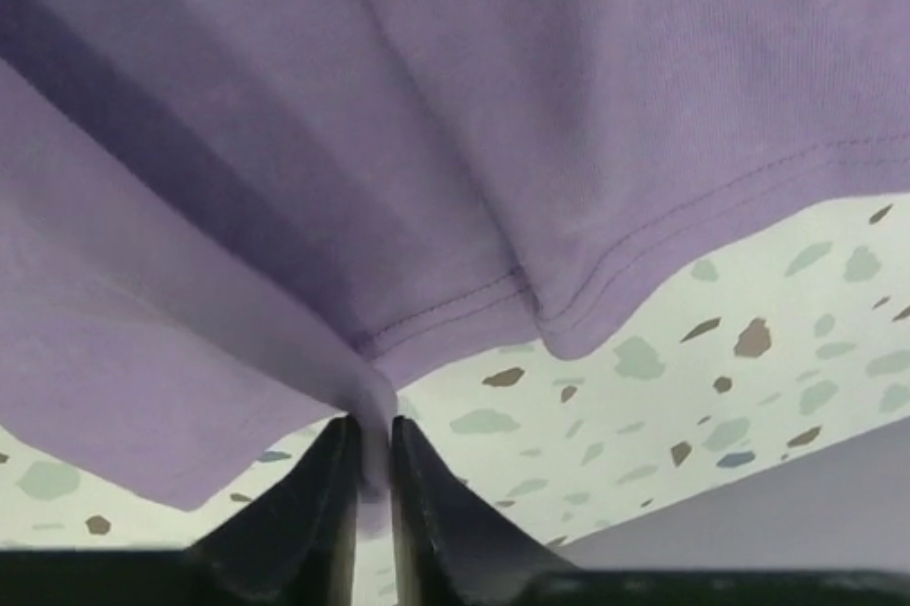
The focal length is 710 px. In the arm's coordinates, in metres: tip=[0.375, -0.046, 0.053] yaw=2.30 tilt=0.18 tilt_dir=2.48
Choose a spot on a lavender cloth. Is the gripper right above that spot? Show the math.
Lavender cloth: pixel (157, 177)
Spot straight below the gripper: (343, 293)
Offset right in the image ≈ -0.038 m
Offset up in the image ≈ 0.038 m
Image right, in the arm's axes = (cos(yaw), sin(yaw)) = (cos(2.30), sin(2.30)) = (-0.666, 0.746)
Image up, in the arm's axes = (-sin(yaw), cos(yaw)) = (-0.746, -0.666)
Move = offset right · image right + offset up · image up = -0.038 · (-0.666, 0.746) + 0.038 · (-0.746, -0.666) = (-0.003, -0.054) m
Goal = tip + move = (0.375, -0.046) + (-0.003, -0.054) = (0.372, -0.100) m
Length of the move = √((-0.003)² + (-0.054)²) = 0.054 m
Lined up (within 0.02 m)? 0.054 ≥ 0.02, so no
